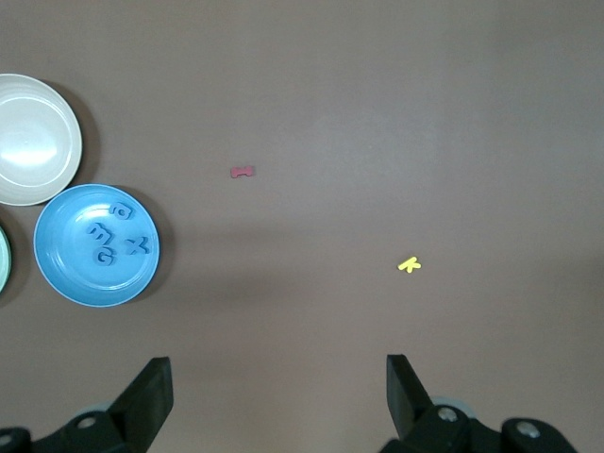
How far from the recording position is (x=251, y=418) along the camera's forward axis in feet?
2.09

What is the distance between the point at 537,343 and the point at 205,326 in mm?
575

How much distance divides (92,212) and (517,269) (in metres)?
0.71

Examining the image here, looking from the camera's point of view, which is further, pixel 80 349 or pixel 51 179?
pixel 80 349

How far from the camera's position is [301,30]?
565 mm

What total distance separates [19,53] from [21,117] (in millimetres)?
97

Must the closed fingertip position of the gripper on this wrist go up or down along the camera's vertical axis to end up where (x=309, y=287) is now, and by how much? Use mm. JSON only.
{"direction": "down", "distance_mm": 40}

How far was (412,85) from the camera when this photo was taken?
0.58 metres

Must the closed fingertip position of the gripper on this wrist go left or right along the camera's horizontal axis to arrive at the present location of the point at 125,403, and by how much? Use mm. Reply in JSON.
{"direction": "left", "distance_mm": 45}

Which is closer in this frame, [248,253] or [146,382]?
[146,382]

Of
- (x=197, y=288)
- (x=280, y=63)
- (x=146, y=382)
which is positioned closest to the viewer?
(x=146, y=382)

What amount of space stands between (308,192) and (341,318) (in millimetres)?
219

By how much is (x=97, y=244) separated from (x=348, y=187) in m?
0.42

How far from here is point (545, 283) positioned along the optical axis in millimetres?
618

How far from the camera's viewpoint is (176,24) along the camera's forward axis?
22.07 inches

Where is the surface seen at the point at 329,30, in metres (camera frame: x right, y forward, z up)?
(0.040, 0.565, 0.307)

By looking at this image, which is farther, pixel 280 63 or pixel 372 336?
pixel 372 336

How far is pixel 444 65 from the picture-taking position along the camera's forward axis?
1.882 feet

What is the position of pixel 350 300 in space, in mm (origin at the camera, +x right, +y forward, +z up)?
(78, 616, -122)

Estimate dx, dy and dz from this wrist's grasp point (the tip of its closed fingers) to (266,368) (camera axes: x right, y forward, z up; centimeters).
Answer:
(-5.4, 46.3, -18.2)

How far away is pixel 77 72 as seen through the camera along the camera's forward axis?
566mm

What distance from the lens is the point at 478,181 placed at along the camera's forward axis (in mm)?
596

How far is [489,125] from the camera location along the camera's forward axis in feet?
1.92

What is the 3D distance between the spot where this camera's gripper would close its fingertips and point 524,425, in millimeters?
97

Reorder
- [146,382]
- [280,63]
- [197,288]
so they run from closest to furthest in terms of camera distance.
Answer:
[146,382]
[280,63]
[197,288]

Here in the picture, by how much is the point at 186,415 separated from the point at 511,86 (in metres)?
0.78

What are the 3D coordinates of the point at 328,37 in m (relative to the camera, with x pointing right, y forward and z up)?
(0.039, 0.566, 0.298)
